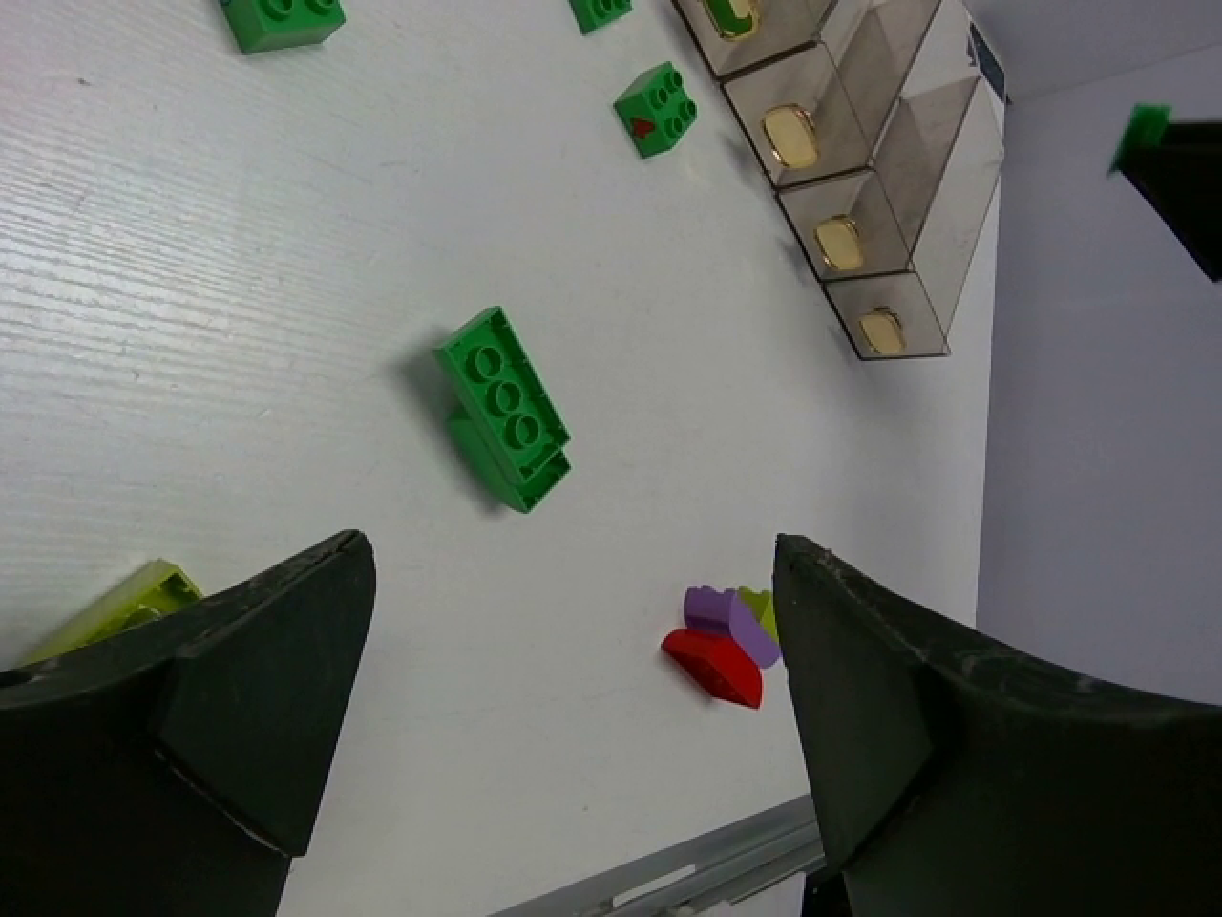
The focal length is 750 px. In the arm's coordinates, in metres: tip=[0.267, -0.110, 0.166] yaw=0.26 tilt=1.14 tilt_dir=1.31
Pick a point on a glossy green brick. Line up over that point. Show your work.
Glossy green brick: pixel (489, 371)
Going straight down, the gripper lands at: (252, 521)
Error right in the image ≈ 0.078 m
Error up in the image ≈ 0.057 m
Image right, in the arm's axes = (cos(yaw), sin(yaw)) = (cos(0.26), sin(0.26)) = (0.966, 0.257)
Image up, in the arm's axes = (-sin(yaw), cos(yaw)) = (-0.257, 0.966)
Move = error right × image right + error up × image up = 0.078 × (0.966, 0.257) + 0.057 × (-0.257, 0.966) = (0.061, 0.075) m
Target = tip + move = (0.267, -0.110) + (0.061, 0.075) = (0.328, -0.035) m
Distance to move = √(0.061² + 0.075²) = 0.097 m
Lined up already (within 0.02 m)? 0.097 ≥ 0.02, so no
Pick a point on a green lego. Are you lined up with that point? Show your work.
Green lego: pixel (655, 109)
Going straight down, the gripper lands at: (252, 521)
Error right in the image ≈ 0.180 m
Error up in the image ≈ 0.196 m
Image right, in the arm's axes = (cos(yaw), sin(yaw)) = (cos(0.26), sin(0.26)) = (0.966, 0.257)
Image up, in the arm's axes = (-sin(yaw), cos(yaw)) = (-0.257, 0.966)
Move = error right × image right + error up × image up = 0.180 × (0.966, 0.257) + 0.196 × (-0.257, 0.966) = (0.124, 0.236) m
Target = tip + move = (0.267, -0.110) + (0.124, 0.236) = (0.391, 0.126) m
Distance to move = √(0.124² + 0.236²) = 0.267 m
Lined up (within 0.02 m)? 0.267 ≥ 0.02, so no
